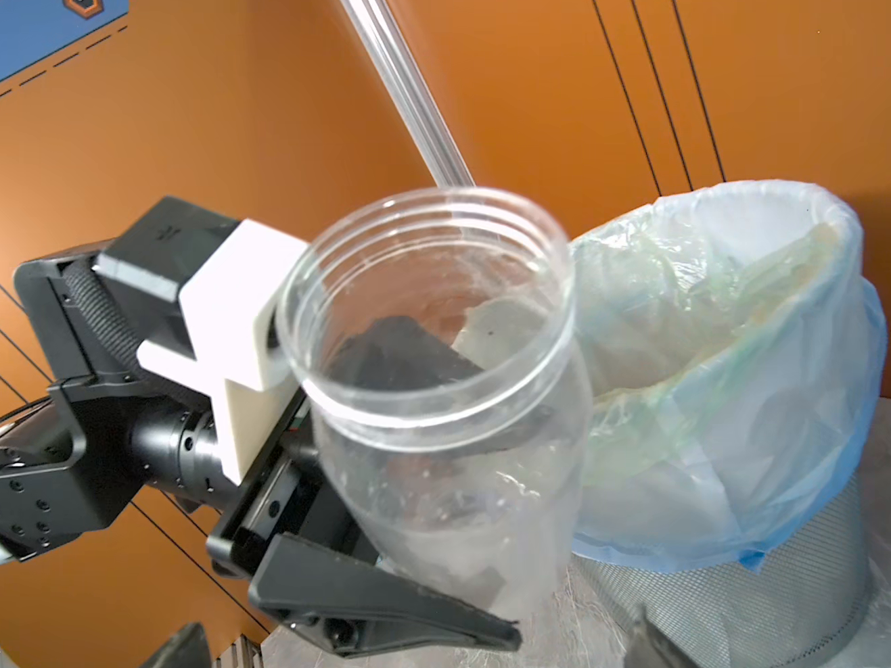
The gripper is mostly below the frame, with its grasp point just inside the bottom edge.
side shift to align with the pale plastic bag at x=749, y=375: 14.7 cm to the right.
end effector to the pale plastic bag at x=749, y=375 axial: 12.3 cm.
